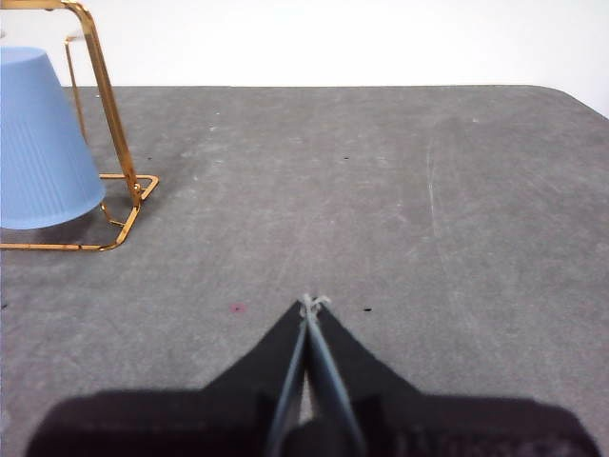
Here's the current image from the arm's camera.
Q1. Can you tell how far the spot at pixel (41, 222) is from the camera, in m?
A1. 0.296m

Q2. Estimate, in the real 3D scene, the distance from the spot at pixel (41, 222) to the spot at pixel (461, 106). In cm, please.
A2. 56.2cm

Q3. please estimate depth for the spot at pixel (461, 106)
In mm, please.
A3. 640mm

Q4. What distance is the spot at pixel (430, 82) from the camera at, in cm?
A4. 73.1cm

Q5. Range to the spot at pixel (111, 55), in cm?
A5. 68.9cm

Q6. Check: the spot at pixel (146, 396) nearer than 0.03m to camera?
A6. No

